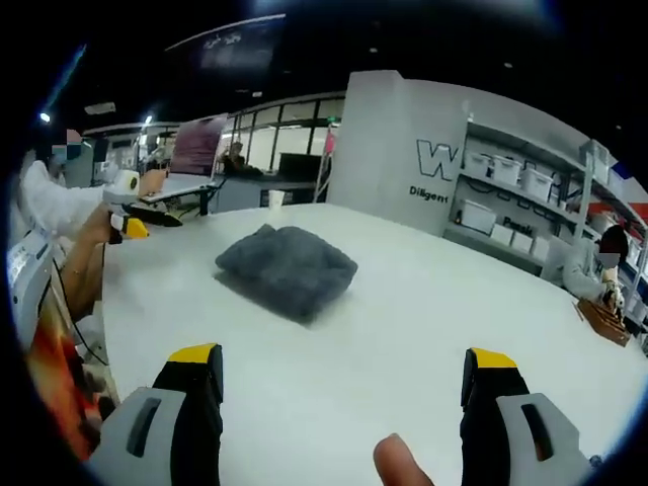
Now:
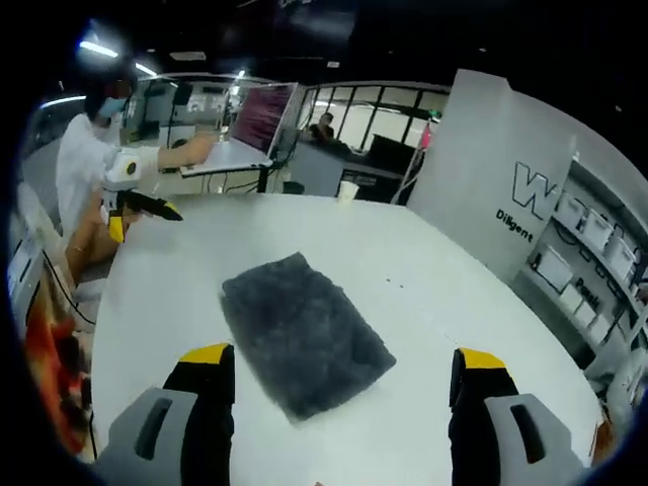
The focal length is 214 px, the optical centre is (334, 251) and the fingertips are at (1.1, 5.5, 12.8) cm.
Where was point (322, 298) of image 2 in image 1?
[298, 235]
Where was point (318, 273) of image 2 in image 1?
[286, 227]
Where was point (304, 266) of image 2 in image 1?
[273, 230]
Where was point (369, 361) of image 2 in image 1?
[340, 266]
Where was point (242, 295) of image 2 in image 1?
[237, 255]
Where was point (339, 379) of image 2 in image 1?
[325, 281]
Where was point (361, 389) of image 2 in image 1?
[342, 289]
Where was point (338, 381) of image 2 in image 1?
[325, 283]
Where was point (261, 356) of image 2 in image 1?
[267, 283]
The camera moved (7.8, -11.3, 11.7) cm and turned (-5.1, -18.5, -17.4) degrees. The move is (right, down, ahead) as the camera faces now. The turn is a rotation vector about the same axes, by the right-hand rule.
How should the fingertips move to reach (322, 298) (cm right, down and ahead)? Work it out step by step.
Match in image 1: (298, 235)
Lens distortion: small
Without the rotation = (298, 235) rotated by (5.1, 18.5, 17.4) degrees = (376, 216)
Parallax in y = 216 - 298 = -82 px
Pixels from centre = 216 - 251 = -35 px
Depth = (focal length × move down - pixels from centre × move ahead) / parallax = (214 × (-11.3) - (-35) × 11.7) / (-82) = (-2418.2 - (-409.5)) / (-82) = -2008.7 / (-82) = 24.5 cm
Right of the camera ≈ -1.4 cm
Down from the camera ≈ 5.6 cm
Offset = (right, down, depth) - fingertips = (-1.4, 5.6, 24.5) - (1.1, 5.5, 12.8) = (-2.5, 0.1, 11.7) cm
Between the fingers? no
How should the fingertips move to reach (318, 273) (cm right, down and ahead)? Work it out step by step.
Match in image 1: (286, 227)
Lens distortion: small
Without the rotation = (286, 227) rotated by (5.1, 18.5, 17.4) degrees = (367, 205)
Parallax in y = 205 - 273 = -68 px
Pixels from centre = 205 - 251 = -46 px
Depth = (focal length × move down - pixels from centre × move ahead) / parallax = (214 × (-11.3) - (-46) × 11.7) / (-68) = (-2418.2 - (-538.2)) / (-68) = -1880 / (-68) = 27.6 cm
Right of the camera ≈ -2.1 cm
Down from the camera ≈ 3.0 cm
Offset = (right, down, depth) - fingertips = (-2.1, 3.0, 27.6) - (1.1, 5.5, 12.8) = (-3.2, -2.5, 14.8) cm
Between the fingers? no
